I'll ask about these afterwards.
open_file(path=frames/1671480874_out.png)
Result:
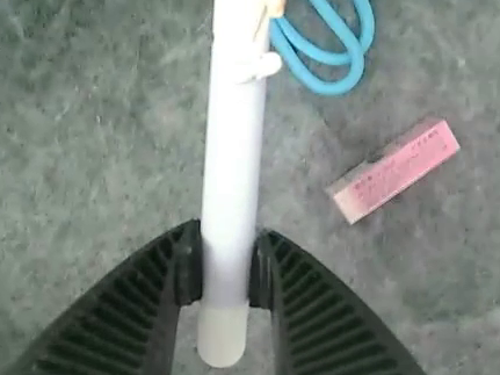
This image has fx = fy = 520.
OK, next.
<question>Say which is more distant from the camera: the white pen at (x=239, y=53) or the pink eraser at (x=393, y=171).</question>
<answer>That's the pink eraser.</answer>
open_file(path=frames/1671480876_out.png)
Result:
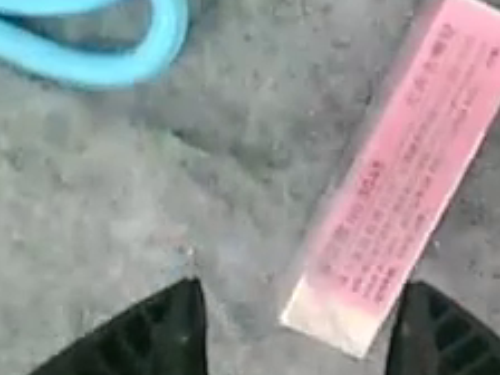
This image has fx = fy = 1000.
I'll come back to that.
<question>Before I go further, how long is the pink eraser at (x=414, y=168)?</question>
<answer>5.9 centimetres or so.</answer>
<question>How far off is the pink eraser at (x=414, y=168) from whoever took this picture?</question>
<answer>It's 15.9 centimetres away.</answer>
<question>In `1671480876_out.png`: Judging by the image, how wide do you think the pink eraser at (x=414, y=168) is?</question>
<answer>1.7 centimetres, roughly.</answer>
